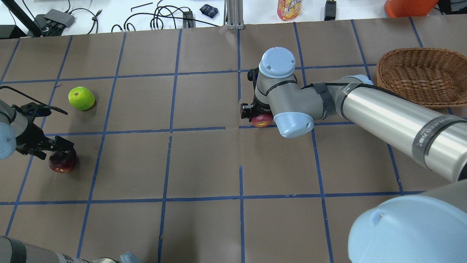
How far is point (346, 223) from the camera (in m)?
0.74
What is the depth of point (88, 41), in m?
1.09
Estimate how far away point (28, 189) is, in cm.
83.3
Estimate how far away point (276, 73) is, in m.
0.54
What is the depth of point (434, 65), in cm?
92.2
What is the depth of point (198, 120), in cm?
90.3
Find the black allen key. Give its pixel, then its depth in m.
(147, 4), 1.285 m
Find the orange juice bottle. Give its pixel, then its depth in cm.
(286, 10), 116.3 cm
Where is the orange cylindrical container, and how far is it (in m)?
(393, 8), 1.105 m
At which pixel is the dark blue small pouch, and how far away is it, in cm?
(211, 11), 120.6 cm
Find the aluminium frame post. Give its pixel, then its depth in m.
(235, 8), 0.976 m
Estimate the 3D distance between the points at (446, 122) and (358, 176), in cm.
50.4
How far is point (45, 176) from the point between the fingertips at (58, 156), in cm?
9.6
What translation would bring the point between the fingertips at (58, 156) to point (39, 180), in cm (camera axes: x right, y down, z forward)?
-7.7, 8.3, 2.0
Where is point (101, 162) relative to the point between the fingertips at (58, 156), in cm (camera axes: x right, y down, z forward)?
12.1, 2.6, 3.8
